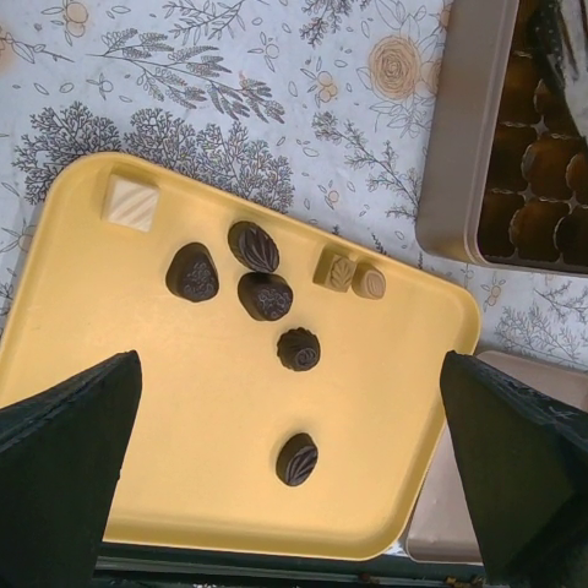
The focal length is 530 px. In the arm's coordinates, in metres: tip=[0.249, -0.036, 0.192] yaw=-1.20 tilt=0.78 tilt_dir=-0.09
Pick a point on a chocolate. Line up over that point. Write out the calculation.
Chocolate: at (192, 281)
Going straight down, the gripper lands at: (177, 280)
Error right in the image ≈ 0.009 m
Error up in the image ≈ 0.000 m
Image right, in the arm's axes = (cos(yaw), sin(yaw)) = (cos(-1.20), sin(-1.20)) = (0.362, -0.932)
Image up, in the arm's axes = (-sin(yaw), cos(yaw)) = (0.932, 0.362)
Move = error right × image right + error up × image up = 0.009 × (0.362, -0.932) + 0.000 × (0.932, 0.362) = (0.003, -0.008) m
New position = tip + move = (0.249, -0.036) + (0.003, -0.008) = (0.252, -0.044) m
Distance to move = √(0.003² + (-0.008)²) = 0.009 m
Already lined up (within 0.02 m)? 0.009 < 0.02, so yes
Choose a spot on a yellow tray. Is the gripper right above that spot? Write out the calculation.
Yellow tray: at (202, 499)
Going straight down, the gripper lands at: (177, 280)
Error right in the image ≈ 0.014 m
Error up in the image ≈ -0.150 m
Image right, in the arm's axes = (cos(yaw), sin(yaw)) = (cos(-1.20), sin(-1.20)) = (0.362, -0.932)
Image up, in the arm's axes = (-sin(yaw), cos(yaw)) = (0.932, 0.362)
Move = error right × image right + error up × image up = 0.014 × (0.362, -0.932) + (-0.150) × (0.932, 0.362) = (-0.135, -0.067) m
New position = tip + move = (0.249, -0.036) + (-0.135, -0.067) = (0.114, -0.103) m
Distance to move = √((-0.135)² + (-0.067)²) = 0.151 m
Lined up (within 0.02 m)? 0.151 ≥ 0.02, so no
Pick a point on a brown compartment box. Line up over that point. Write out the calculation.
Brown compartment box: at (506, 159)
Going straight down, the gripper lands at: (177, 280)
Error right in the image ≈ 0.212 m
Error up in the image ≈ 0.072 m
Image right, in the arm's axes = (cos(yaw), sin(yaw)) = (cos(-1.20), sin(-1.20)) = (0.362, -0.932)
Image up, in the arm's axes = (-sin(yaw), cos(yaw)) = (0.932, 0.362)
Move = error right × image right + error up × image up = 0.212 × (0.362, -0.932) + 0.072 × (0.932, 0.362) = (0.144, -0.172) m
New position = tip + move = (0.249, -0.036) + (0.144, -0.172) = (0.393, -0.208) m
Distance to move = √(0.144² + (-0.172)²) = 0.224 m
Already lined up (within 0.02 m)? 0.224 ≥ 0.02, so no
